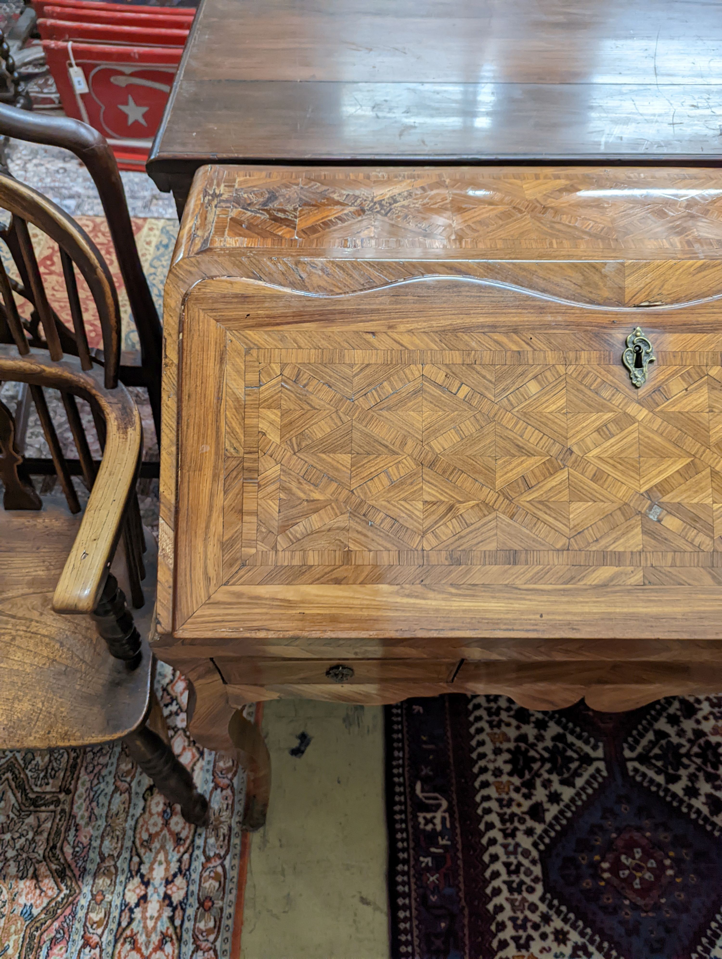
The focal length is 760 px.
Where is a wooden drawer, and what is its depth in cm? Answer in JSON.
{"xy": [333, 671], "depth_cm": 89.4}
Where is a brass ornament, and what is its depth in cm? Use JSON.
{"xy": [638, 357], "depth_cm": 88.4}
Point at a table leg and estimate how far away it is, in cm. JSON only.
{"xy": [229, 736], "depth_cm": 98.7}
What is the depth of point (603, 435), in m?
0.873
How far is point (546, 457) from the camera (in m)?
0.868
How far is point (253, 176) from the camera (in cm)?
105.2
